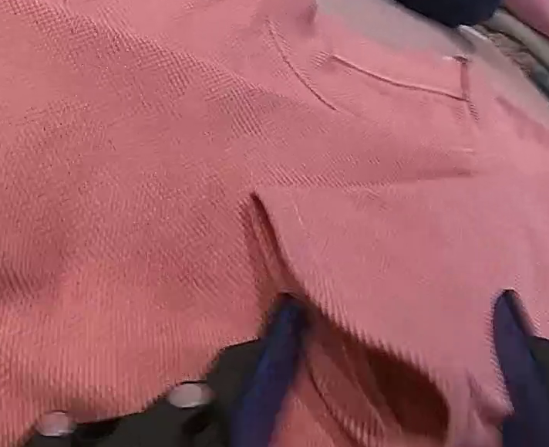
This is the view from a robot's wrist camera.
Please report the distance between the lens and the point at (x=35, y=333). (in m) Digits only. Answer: 0.095
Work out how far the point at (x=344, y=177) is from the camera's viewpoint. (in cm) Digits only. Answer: 15.6
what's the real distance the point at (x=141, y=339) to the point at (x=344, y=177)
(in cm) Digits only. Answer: 8.5
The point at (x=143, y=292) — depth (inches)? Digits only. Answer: 4.4
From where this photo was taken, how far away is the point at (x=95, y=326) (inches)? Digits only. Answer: 4.0
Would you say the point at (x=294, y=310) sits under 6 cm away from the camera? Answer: no
